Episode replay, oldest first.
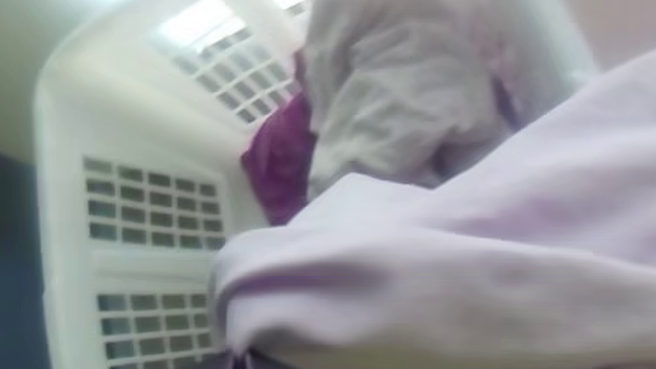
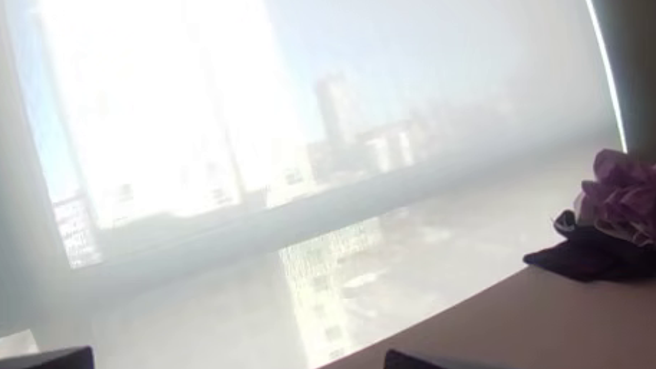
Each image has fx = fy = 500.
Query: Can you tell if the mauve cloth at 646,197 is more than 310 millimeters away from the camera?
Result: Yes.
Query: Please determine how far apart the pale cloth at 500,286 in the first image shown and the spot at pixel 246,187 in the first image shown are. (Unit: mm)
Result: Approximately 493 millimeters.
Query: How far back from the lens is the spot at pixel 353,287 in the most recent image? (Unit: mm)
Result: Approximately 778 millimeters.
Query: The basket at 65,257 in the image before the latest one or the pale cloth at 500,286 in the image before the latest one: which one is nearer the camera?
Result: The pale cloth.
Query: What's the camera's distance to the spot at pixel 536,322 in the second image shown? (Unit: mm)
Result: Approximately 577 millimeters.
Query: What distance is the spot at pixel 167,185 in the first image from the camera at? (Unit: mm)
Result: Approximately 500 millimeters.
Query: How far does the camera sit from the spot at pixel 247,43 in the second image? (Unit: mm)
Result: Approximately 711 millimeters.
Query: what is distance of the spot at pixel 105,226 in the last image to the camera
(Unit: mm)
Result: Approximately 622 millimeters.
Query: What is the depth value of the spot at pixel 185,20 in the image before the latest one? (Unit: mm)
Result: Approximately 407 millimeters.
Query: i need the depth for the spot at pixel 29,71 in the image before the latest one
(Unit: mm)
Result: Approximately 746 millimeters.
